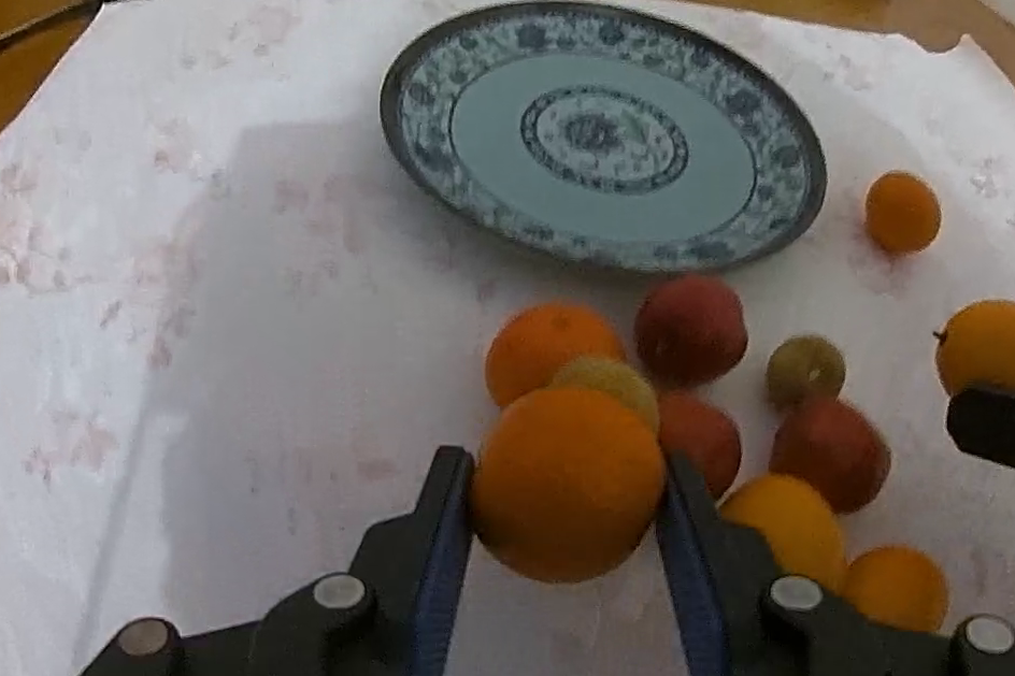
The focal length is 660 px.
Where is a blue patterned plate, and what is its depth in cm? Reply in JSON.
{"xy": [415, 102], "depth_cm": 24.4}
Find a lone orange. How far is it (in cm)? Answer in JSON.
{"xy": [901, 210], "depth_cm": 23.5}
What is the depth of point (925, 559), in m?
0.138
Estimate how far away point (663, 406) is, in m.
0.158
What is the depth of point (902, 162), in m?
0.294
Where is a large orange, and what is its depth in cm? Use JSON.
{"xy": [568, 516], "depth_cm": 10.1}
